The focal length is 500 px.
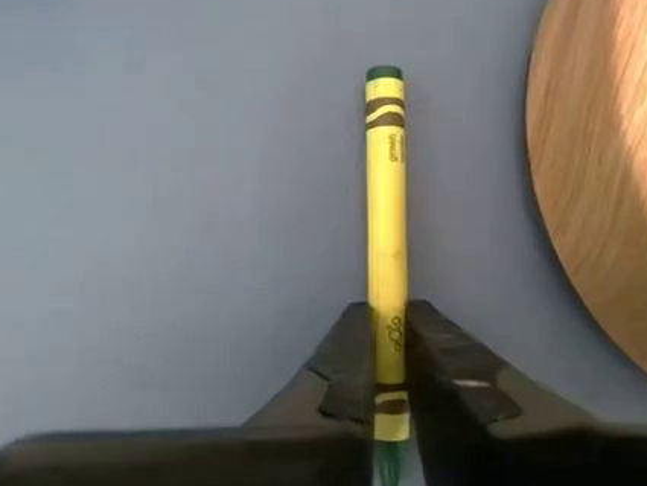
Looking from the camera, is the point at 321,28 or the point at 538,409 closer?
the point at 538,409

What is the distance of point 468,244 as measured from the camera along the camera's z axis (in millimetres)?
105

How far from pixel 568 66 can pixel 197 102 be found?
71 millimetres

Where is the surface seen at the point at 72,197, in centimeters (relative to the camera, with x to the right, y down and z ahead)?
(-5.0, -0.9, 10.1)

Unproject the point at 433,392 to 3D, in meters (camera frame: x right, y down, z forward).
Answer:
(0.018, 0.024, 0.079)

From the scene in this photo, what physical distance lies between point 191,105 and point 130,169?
0.018m

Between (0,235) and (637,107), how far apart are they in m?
0.115

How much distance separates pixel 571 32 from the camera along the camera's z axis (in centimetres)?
8.5

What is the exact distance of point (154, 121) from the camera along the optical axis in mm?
103

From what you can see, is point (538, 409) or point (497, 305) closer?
point (538, 409)

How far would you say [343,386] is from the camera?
6.9 cm

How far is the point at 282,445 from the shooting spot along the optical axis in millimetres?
36

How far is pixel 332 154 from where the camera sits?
0.105 metres

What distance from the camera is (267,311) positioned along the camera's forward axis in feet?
0.332

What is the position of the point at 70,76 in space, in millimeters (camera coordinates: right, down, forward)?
(-51, -34, 103)

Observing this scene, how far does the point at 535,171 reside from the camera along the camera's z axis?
99 mm

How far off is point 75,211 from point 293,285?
4.6 centimetres

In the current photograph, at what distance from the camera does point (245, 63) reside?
105 mm

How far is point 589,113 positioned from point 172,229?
0.259 ft

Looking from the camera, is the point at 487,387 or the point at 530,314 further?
the point at 530,314

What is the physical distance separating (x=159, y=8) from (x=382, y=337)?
0.268ft
